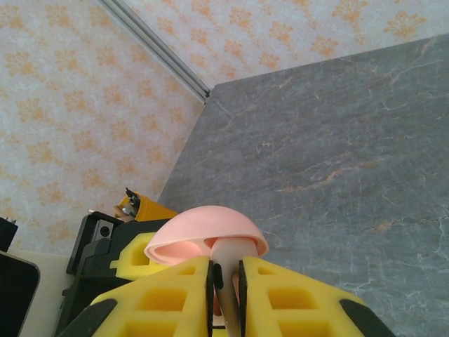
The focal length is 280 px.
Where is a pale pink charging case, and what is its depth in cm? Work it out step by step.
Pixel: (187, 236)
Edges: (151, 239), (258, 228)
Span in the image = sqrt((258 - 151)**2 + (239 - 228)**2) = 108 px
Actual span ~ 4.0 cm
Depth = focal length * actual span / span in the image = 280 * 4.0 / 108 = 10.4 cm
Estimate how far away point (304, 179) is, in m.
0.480
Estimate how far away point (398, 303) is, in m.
0.315
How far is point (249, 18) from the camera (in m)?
0.583
